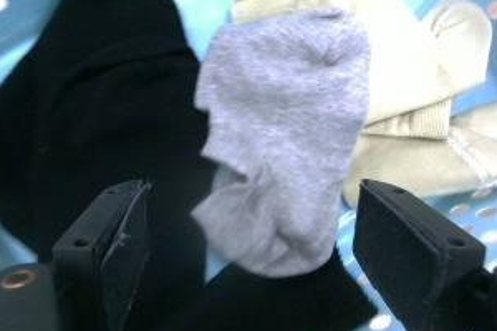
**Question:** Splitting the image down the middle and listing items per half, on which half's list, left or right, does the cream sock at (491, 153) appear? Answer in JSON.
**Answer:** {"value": "right"}

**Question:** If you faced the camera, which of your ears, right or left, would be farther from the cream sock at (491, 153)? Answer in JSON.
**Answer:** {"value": "right"}

